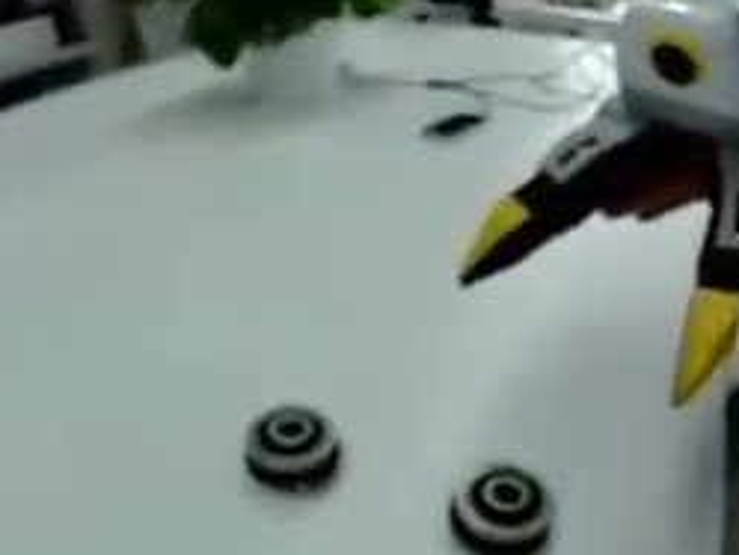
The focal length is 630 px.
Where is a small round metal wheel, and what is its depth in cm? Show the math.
Location: (289, 443)
Edge pixels: (247, 448), (339, 448)
Size in the image = 339 - 247 = 92 px
Real size: about 4.1 cm
Distance from the camera = focal length * real size / size in the image = 630 * 4.1 / 92 = 28.1 cm
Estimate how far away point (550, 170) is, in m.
0.266
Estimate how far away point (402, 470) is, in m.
0.286
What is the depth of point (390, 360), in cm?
35.7
